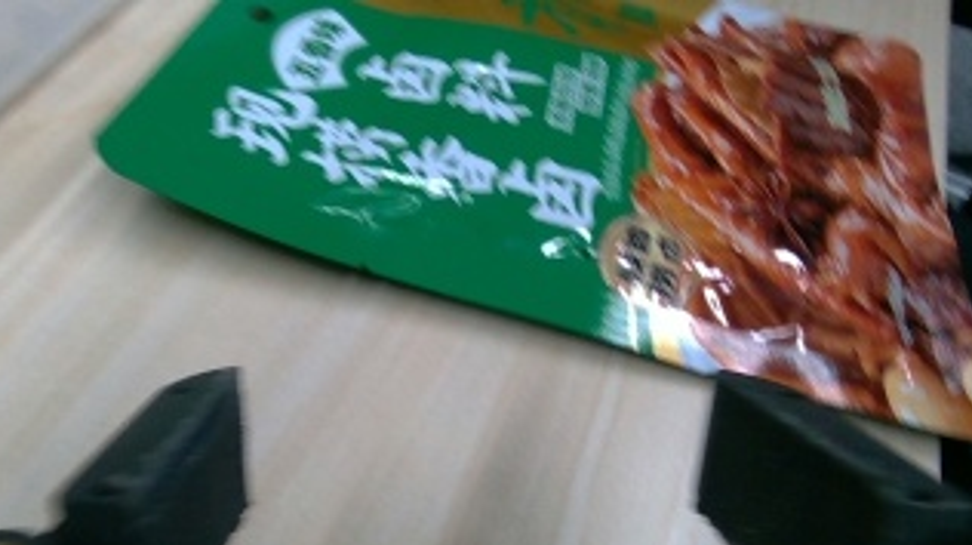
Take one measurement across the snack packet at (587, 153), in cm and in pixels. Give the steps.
Actual size ≈ 22.4 cm
Endpoints: (179, 50), (954, 247)
Size in the image = √((954 − 179)² + (247 − 50)²) = 800 px
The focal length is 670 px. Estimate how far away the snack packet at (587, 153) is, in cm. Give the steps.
Distance from the camera = focal length × actual size / size in the image = 670 × 22.4 / 800 = 18.8 cm
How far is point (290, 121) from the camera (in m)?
0.175
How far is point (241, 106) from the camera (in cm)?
17.4
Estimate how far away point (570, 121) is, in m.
0.183
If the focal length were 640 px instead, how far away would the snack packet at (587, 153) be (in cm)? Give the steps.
Distance from the camera = focal length × actual size / size in the image = 640 × 22.4 / 800 = 17.9 cm
